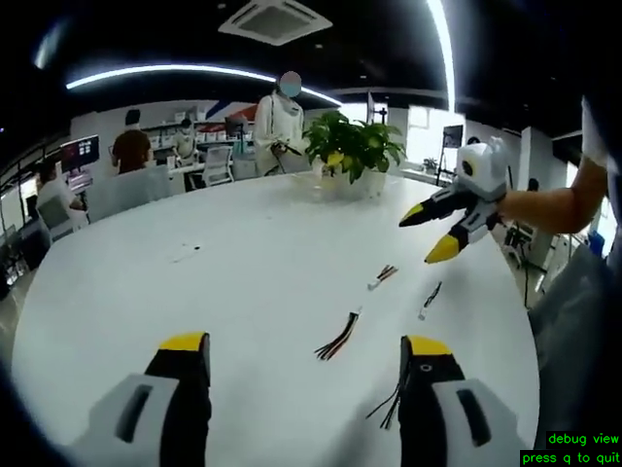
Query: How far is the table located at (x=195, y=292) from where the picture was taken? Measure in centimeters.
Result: About 24.2 cm
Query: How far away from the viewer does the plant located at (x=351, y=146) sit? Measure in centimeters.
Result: About 60.7 cm
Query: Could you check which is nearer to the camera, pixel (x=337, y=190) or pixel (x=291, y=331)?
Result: Pixel (x=291, y=331)
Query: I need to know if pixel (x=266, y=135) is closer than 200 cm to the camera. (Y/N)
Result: Y
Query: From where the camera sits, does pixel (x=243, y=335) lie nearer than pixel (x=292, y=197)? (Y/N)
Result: Y
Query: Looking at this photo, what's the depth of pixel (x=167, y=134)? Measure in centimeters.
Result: About 364.1 cm
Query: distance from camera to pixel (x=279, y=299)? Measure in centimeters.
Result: About 24.5 cm
